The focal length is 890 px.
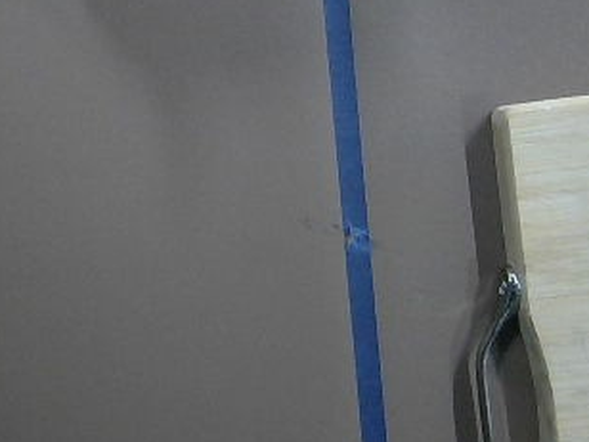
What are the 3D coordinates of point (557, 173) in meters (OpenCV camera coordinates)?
(0.096, -0.018, 0.341)

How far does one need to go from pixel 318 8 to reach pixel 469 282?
121 millimetres

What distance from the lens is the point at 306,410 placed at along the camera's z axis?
1.167ft

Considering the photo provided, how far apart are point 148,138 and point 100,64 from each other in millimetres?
34

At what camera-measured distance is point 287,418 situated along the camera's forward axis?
355 mm

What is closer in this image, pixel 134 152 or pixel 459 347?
pixel 134 152

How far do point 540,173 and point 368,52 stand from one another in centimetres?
7.7

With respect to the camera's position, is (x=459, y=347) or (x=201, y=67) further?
(x=459, y=347)

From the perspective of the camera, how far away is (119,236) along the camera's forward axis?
1.117 ft

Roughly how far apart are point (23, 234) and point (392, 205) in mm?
143

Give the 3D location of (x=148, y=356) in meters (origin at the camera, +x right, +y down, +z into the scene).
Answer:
(-0.057, 0.052, 0.346)

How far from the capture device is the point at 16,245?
33.6 centimetres

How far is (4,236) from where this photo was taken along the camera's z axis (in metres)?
0.34

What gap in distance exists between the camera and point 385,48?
0.34 metres

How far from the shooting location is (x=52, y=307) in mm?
340

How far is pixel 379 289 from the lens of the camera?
35.4 cm

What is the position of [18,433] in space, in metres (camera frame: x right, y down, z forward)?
(-0.107, 0.082, 0.343)

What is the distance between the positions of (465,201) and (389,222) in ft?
0.10

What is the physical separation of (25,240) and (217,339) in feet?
0.27

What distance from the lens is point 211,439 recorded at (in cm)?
35.2
